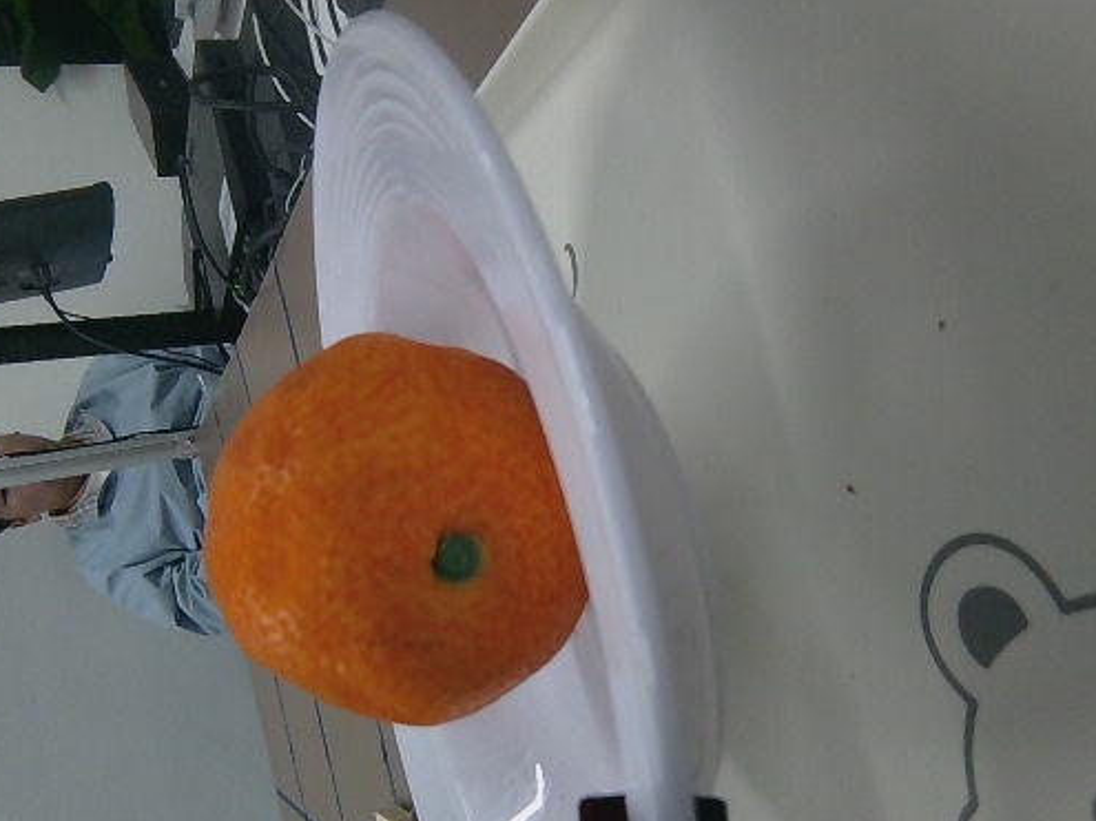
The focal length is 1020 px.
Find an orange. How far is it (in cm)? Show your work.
Pixel: (397, 567)
Endpoints: (324, 350), (447, 720)
Apparent span = √((447 - 324)² + (720 - 350)²) = 390 px
True span ≈ 7.0 cm
Distance = focal length × true span / apparent span = 1020 × 7.0 / 390 = 18.3 cm
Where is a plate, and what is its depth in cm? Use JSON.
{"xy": [430, 246], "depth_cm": 22.7}
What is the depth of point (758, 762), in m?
0.267
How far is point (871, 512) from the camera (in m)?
0.210
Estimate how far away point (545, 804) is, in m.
0.243
